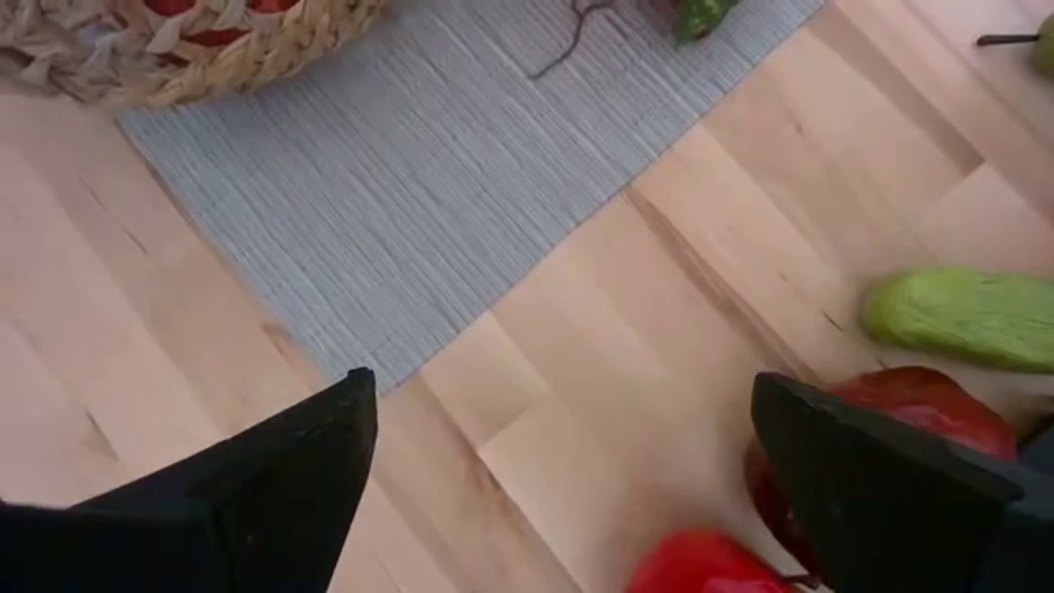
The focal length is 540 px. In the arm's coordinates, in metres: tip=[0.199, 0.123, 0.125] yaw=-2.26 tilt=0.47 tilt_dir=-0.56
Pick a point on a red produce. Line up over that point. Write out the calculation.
Red produce: at (926, 401)
Going straight down, the gripper lands at: (565, 372)
Offset right in the picture ≈ 0.127 m
Offset up in the picture ≈ -0.008 m
Picture right, in the arm's axes = (cos(yaw), sin(yaw)) = (cos(-2.26), sin(-2.26)) = (-0.636, -0.772)
Picture up, in the arm's axes = (-sin(yaw), cos(yaw)) = (0.772, -0.636)
Move = offset right × picture right + offset up × picture up = 0.127 × (-0.636, -0.772) + (-0.008) × (0.772, -0.636) = (-0.087, -0.093) m
New position = tip + move = (0.199, 0.123) + (-0.087, -0.093) = (0.112, 0.030) m
Distance to move = √((-0.087)² + (-0.093)²) = 0.127 m
Lined up before moving (within 0.02 m)? 0.127 ≥ 0.02, so no
